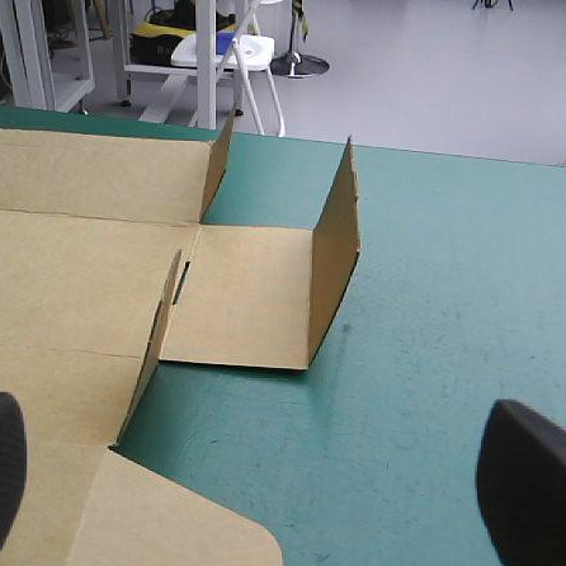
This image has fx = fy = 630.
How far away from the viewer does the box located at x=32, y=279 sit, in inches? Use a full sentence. From where the picture was taken, the box located at x=32, y=279 is about 19.3 inches away.
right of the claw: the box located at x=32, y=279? no
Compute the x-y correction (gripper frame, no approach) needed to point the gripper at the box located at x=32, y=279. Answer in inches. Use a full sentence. In the gripper frame, pointing the fingers straight at the box located at x=32, y=279 calls for a shift of 6.6 inches to the left and 4.1 inches down.
